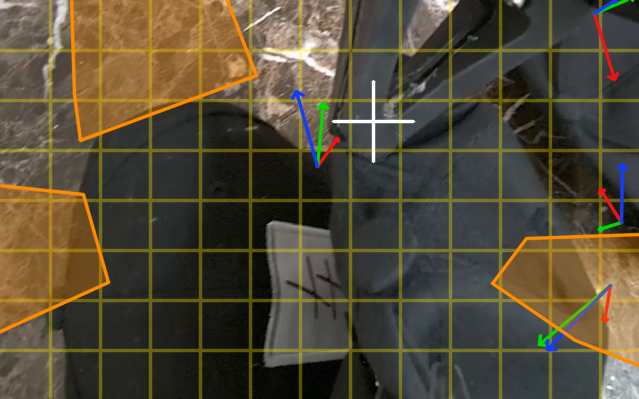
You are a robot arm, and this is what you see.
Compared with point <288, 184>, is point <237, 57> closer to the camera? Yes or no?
No.
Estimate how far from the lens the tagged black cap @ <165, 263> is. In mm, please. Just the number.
169
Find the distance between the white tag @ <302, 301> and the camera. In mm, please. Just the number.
177
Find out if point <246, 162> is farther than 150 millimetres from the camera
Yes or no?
Yes.
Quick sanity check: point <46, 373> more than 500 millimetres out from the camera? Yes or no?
No.
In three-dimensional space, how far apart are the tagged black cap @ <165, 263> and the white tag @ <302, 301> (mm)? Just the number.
49
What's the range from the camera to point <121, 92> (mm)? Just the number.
278
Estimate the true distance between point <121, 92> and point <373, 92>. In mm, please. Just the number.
202
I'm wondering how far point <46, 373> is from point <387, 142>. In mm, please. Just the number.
191
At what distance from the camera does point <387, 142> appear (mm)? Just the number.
132
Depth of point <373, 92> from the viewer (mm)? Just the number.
122
